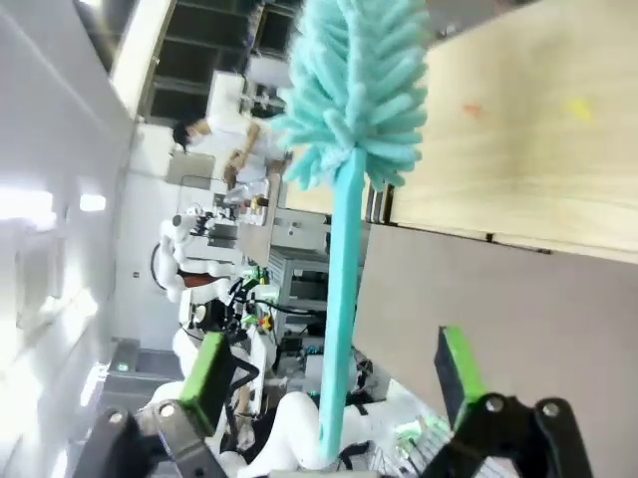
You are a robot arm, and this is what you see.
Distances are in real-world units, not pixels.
est. distance point (378, 408) to point (220, 24):
5.14 meters
point (378, 408) camera depth:
0.95 meters
3D dist point (486, 128) to point (30, 290):
3.23 meters
point (115, 279) distance from point (270, 45):
4.75 meters
point (270, 45) depth (from camera):
4.38 meters
point (220, 24) depth from viewpoint:
4.28 meters
